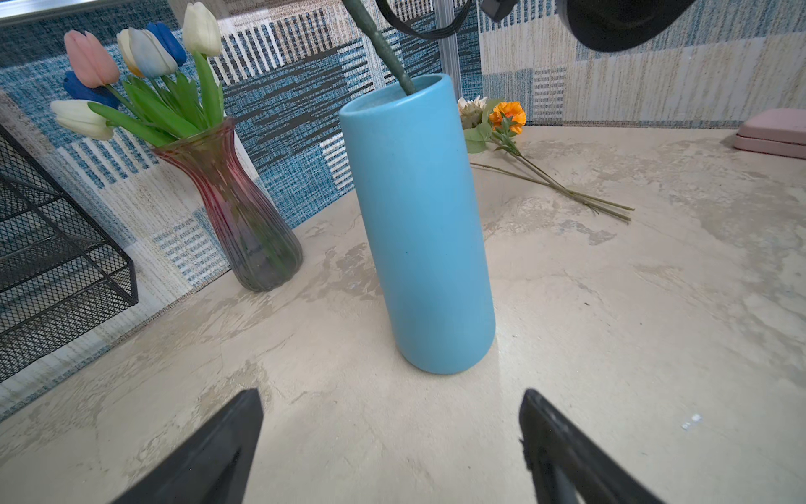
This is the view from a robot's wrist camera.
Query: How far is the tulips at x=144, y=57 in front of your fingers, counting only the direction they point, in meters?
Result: 0.28 meters
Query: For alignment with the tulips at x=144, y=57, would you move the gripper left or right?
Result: left
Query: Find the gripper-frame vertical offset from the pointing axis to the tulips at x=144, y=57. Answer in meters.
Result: up: 0.12 meters
